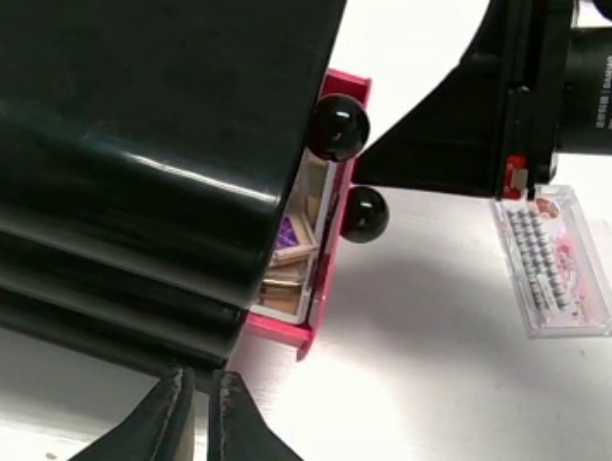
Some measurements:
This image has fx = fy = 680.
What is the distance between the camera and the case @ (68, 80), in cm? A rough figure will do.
26 cm
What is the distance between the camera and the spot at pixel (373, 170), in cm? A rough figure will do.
37 cm
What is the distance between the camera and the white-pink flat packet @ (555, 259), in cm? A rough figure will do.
51 cm
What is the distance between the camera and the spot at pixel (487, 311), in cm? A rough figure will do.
48 cm
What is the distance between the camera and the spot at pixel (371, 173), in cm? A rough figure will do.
37 cm
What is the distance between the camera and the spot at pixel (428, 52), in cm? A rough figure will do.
60 cm
